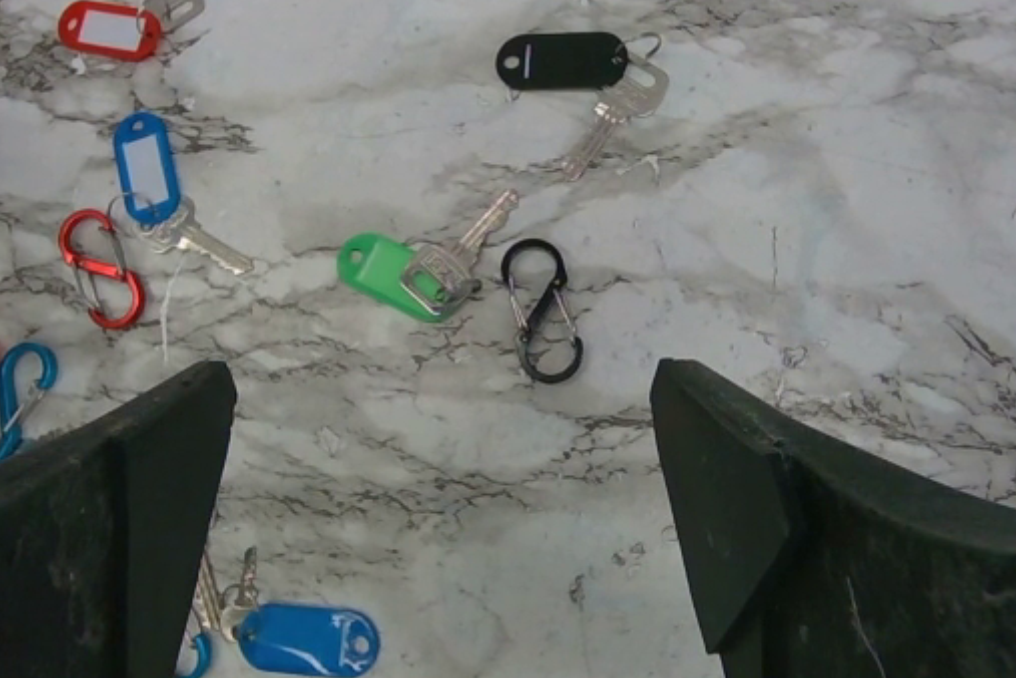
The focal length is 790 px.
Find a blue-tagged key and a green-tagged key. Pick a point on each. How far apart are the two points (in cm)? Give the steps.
Blue-tagged key: at (145, 159), depth ≈ 31.2 cm
Green-tagged key: at (373, 259), depth ≈ 29.0 cm
Offset across the image ≈ 10.2 cm
Depth offset = 31.2 - 29.0 = 2.2 cm
Straight-line distance = sqrt(offset across the image^2 + depth offset^2) = sqrt(10.2^2 + 2.2^2) = 10.4 cm
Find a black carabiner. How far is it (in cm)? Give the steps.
Location: (528, 323)
Edge pixels: (527, 238), (556, 382)
Size in pixels = sqrt((556 - 527)^2 + (382 - 238)^2) = 147 px
Actual size ≈ 5.1 cm
Distance from the camera = focal length * actual size / size in pixels = 790 * 5.1 / 147 = 27.4 cm
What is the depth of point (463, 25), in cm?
30.5
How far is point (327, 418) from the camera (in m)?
0.283
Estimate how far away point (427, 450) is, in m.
0.276
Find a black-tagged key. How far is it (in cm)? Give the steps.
Location: (534, 63)
Edge pixels: (497, 63), (627, 59)
Size in pixels = sqrt((627 - 497)^2 + (63 - 59)^2) = 130 px
Actual size ≈ 4.8 cm
Distance from the camera = focal length * actual size / size in pixels = 790 * 4.8 / 130 = 29.2 cm
